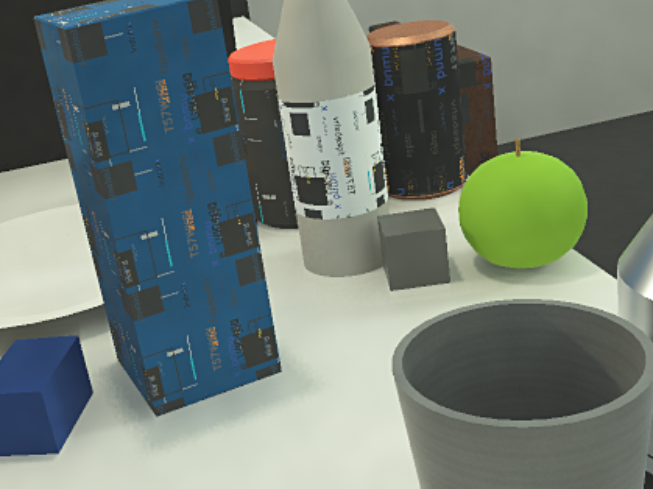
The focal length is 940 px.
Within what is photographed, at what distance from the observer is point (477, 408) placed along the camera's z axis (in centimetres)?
31.1

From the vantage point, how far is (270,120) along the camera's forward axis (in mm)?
655

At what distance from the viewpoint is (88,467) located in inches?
17.16

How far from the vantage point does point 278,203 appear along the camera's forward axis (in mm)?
680

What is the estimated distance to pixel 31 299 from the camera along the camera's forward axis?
62.3 centimetres

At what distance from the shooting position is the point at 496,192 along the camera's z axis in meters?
0.547
